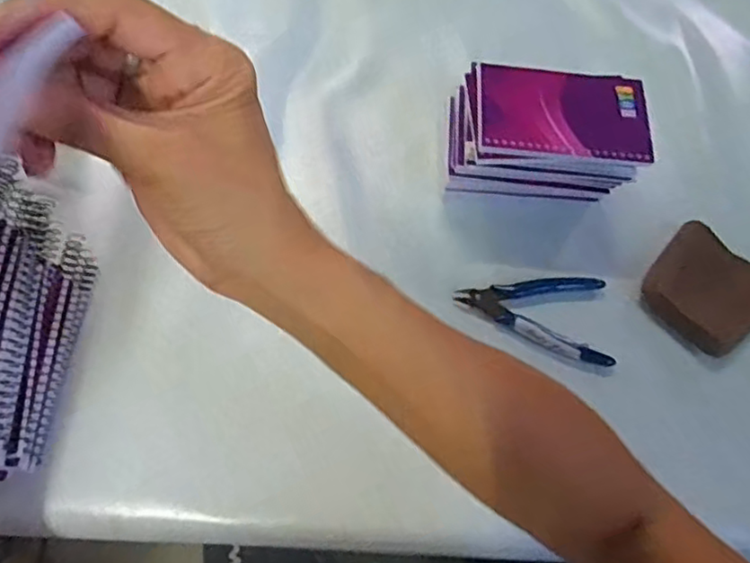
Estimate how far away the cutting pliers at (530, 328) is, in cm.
49.1
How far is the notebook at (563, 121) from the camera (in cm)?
48.4
